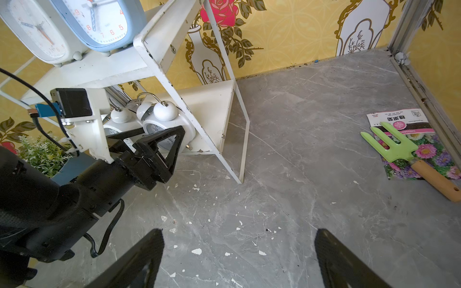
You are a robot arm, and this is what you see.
- Tool tip up/down in camera frame to the light blue rounded-square clock @ (106, 23): Up.
- the light blue rounded-square clock @ (106, 23) L/R: Left.
- gripper advance to level with the light blue rounded-square clock @ (106, 23): 18.7 centimeters.
